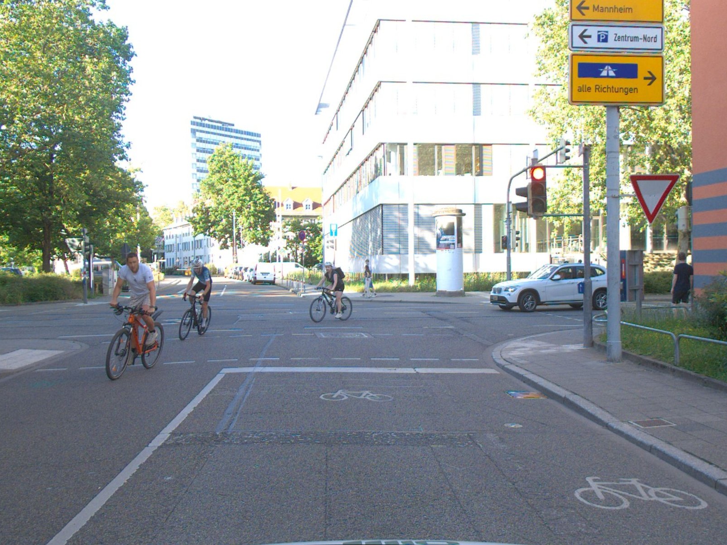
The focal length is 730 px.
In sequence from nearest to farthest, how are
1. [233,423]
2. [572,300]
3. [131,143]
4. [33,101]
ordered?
[233,423] → [572,300] → [33,101] → [131,143]

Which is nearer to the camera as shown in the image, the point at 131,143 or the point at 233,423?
the point at 233,423

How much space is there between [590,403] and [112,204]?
135ft

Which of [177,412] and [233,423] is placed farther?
[177,412]

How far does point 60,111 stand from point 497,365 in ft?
94.4

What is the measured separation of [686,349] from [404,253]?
3681 centimetres

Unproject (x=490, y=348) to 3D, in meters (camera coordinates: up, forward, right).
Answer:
(-1.41, 14.29, 2.47)

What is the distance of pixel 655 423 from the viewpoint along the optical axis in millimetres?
7333

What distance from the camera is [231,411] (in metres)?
7.99

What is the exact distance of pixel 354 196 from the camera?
6202 cm

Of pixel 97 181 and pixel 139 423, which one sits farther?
pixel 97 181

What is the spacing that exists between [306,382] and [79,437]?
3494 millimetres

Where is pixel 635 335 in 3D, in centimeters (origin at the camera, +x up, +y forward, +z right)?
(-99, 1205, 446)

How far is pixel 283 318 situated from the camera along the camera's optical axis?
71.2 ft

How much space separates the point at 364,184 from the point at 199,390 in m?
46.7

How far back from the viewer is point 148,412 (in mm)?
8144

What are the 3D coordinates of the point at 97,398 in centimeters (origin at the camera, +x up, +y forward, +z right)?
(-151, 920, -334)

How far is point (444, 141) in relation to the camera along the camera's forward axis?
47468mm

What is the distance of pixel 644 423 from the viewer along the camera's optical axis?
291 inches

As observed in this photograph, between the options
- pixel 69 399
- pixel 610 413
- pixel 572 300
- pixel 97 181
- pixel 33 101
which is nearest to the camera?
pixel 610 413

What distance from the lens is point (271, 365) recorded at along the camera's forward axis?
11.6 m

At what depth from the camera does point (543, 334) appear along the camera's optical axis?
1687 centimetres

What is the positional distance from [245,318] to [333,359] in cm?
1013
